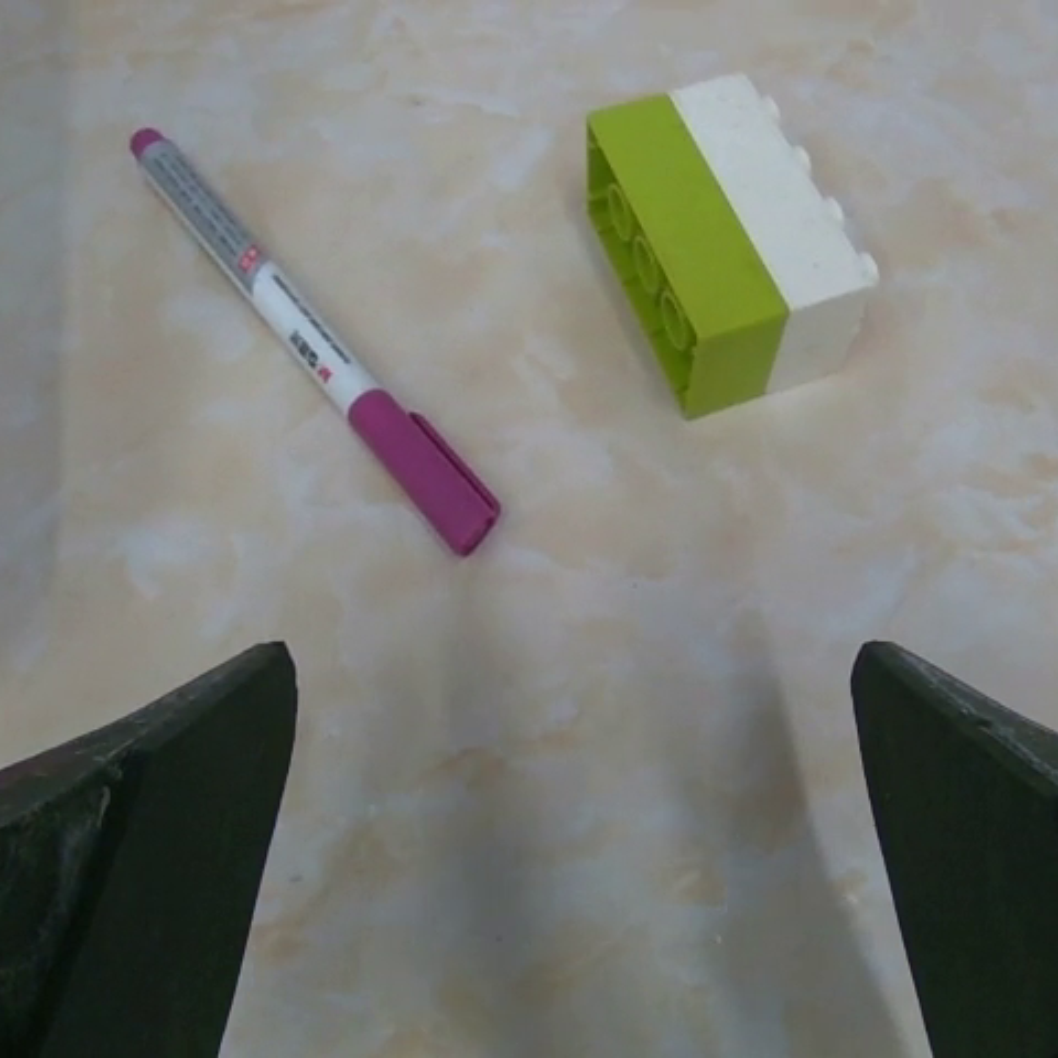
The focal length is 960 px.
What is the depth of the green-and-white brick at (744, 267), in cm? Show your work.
Actual size ≈ 6.9 cm
Edge pixels: (662, 95), (799, 381)
Size in the image = √((799 − 662)² + (381 − 95)²) = 317 px
Depth = focal length × actual size / size in the image = 960 × 6.9 / 317 = 20.9 cm
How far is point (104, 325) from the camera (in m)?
0.22
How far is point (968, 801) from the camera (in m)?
0.11
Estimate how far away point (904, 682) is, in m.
0.13
